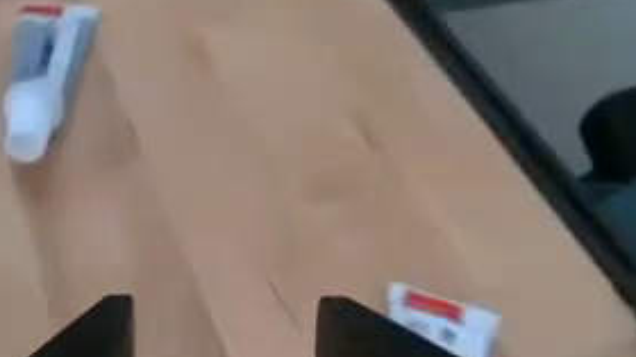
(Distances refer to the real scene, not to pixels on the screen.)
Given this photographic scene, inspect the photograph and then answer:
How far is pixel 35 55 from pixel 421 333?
0.18m

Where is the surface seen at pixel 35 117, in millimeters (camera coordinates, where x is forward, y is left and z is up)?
(261, 105, 23)

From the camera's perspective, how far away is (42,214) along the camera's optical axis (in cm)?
25.6

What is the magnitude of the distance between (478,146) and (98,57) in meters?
0.17

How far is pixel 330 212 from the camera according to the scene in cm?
29.0

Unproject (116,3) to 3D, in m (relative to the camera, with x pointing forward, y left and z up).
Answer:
(0.341, 0.095, 0.083)

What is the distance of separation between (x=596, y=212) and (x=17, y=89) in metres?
0.23

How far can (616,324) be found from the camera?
290mm

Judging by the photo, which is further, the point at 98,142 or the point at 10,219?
the point at 98,142

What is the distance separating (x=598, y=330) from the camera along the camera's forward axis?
285 millimetres

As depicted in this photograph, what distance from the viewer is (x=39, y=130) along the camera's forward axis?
260 mm

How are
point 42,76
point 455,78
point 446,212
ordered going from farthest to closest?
point 455,78, point 446,212, point 42,76

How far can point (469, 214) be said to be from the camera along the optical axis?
1.009 feet

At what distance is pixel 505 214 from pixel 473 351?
0.238 feet

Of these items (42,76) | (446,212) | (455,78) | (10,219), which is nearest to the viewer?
(10,219)

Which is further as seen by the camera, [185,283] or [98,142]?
[98,142]

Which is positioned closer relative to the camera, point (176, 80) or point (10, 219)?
point (10, 219)

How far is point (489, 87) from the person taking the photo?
0.36 meters

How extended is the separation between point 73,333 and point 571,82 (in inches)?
68.87

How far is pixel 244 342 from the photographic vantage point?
24.5 centimetres

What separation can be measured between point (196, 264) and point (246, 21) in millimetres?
142

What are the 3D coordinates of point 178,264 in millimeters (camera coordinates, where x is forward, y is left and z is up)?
(258, 50, -31)

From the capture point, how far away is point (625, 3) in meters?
1.98
